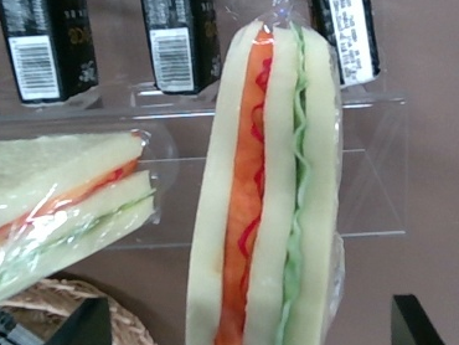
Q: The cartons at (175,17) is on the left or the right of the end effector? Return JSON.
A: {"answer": "left"}
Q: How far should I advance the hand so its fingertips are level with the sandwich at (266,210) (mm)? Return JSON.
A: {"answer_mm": 30}
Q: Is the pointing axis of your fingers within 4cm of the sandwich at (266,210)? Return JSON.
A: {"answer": true}
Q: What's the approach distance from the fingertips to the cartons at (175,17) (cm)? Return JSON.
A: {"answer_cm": 9.5}
